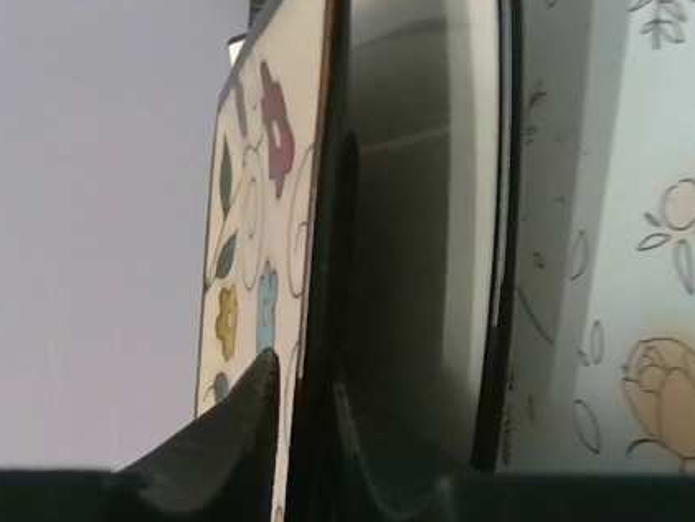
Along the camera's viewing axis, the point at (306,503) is 12 cm out.
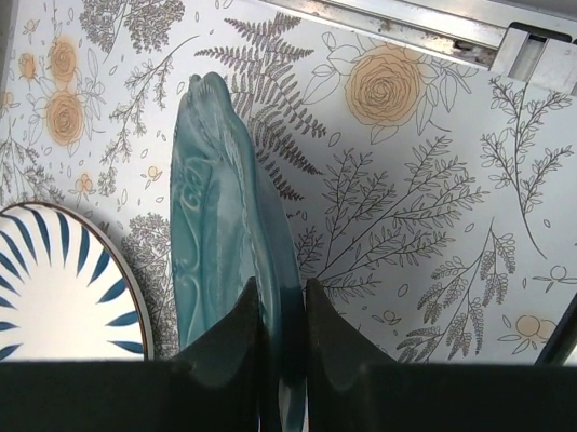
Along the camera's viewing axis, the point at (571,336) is 19 cm out.
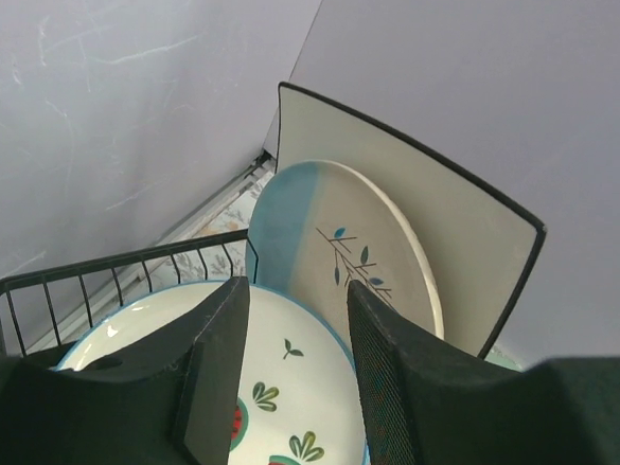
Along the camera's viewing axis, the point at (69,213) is 40 cm out.
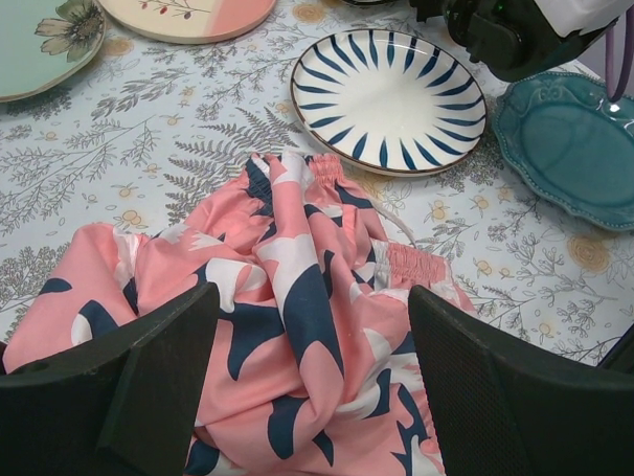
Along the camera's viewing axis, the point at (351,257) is 27 cm out.
